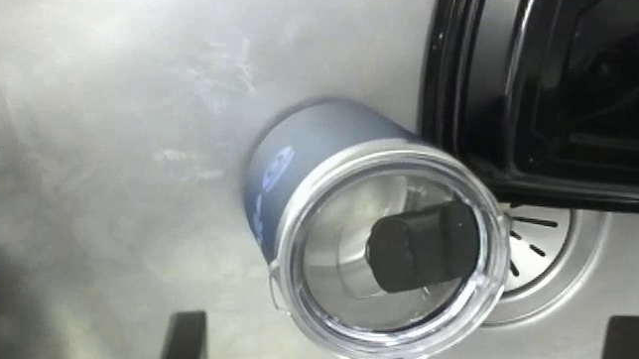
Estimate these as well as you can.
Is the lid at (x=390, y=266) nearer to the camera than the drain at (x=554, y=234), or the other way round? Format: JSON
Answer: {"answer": "lid"}
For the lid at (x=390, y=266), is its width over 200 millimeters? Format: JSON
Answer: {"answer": false}
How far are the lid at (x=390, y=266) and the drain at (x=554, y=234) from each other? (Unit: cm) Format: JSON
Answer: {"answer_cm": 16.2}
